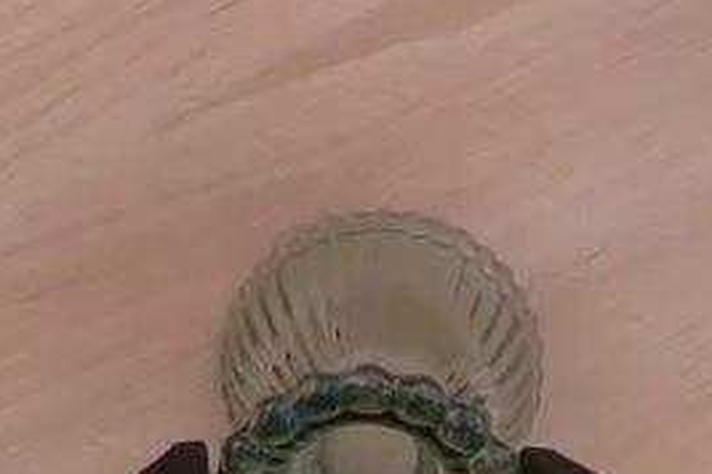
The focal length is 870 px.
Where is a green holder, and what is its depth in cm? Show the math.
Position in the image: (374, 408)
Opposite edges: (230, 431), (517, 455)
Span in the image = sqrt((517 - 230)^2 + (455 - 431)^2) = 288 px
True span ≈ 3.4 cm
Distance from the camera = focal length * true span / span in the image = 870 * 3.4 / 288 = 10.3 cm
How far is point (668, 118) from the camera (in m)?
0.190
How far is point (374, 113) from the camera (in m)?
0.189
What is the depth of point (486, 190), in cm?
19.1
